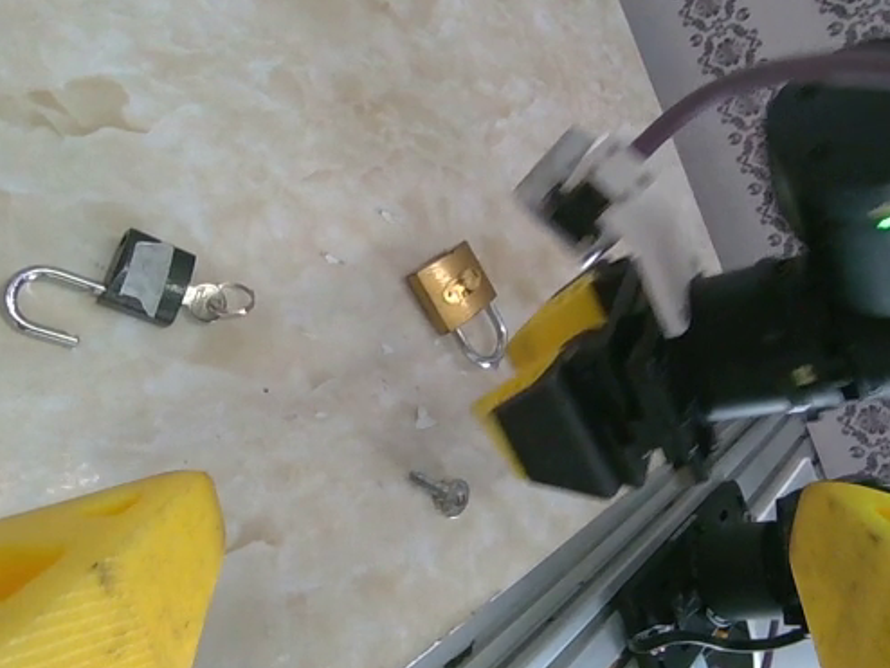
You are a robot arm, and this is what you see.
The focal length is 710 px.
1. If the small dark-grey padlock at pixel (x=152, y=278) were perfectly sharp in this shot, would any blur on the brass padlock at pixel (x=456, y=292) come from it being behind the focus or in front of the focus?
behind the focus
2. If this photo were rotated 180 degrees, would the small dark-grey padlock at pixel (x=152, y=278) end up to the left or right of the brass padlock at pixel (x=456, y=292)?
right
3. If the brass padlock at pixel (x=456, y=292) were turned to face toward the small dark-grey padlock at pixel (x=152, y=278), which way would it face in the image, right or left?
left
